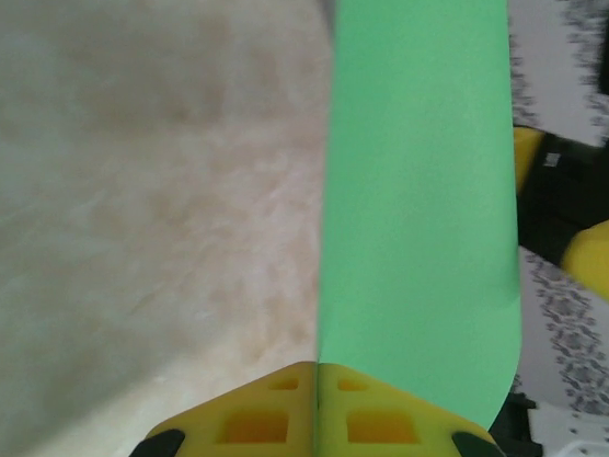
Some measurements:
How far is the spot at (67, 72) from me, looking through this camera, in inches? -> 10 inches
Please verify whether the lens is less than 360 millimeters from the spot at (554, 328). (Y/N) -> N
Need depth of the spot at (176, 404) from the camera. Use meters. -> 0.26 meters
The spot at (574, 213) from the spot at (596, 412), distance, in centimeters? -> 66 centimeters
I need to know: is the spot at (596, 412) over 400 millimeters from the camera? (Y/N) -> Y
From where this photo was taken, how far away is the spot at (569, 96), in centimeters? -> 60 centimeters
